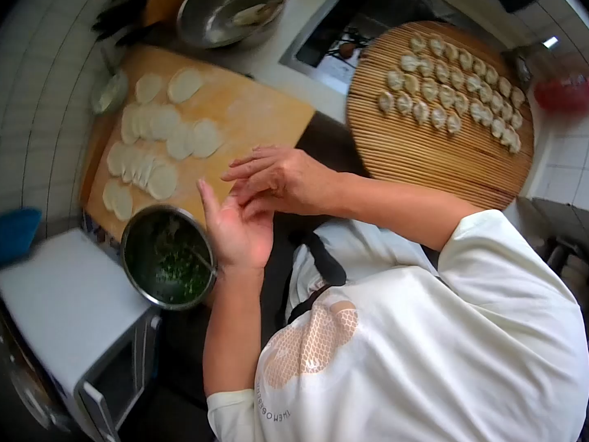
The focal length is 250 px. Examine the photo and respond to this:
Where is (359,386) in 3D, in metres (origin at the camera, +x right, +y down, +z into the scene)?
(0.056, 0.155, 0.193)

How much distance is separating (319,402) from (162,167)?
0.519m

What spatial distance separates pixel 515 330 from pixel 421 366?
84 millimetres

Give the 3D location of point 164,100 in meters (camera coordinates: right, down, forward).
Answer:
(-0.297, -0.263, 0.459)

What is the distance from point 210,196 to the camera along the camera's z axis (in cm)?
27.1

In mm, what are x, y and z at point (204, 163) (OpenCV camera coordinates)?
(-184, -114, 477)

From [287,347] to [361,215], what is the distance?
178mm

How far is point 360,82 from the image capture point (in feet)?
1.537

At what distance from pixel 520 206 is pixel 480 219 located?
42.9cm

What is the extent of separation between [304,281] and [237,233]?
0.173 m

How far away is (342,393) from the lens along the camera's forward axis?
0.635 ft

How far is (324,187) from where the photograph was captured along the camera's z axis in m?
0.275

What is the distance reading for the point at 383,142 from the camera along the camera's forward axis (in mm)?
485

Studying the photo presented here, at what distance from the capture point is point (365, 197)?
27.9cm

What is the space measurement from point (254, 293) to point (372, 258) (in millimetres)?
211

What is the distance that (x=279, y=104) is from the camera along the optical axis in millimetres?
432

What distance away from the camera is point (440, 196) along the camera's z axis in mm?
271

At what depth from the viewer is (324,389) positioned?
0.205 m
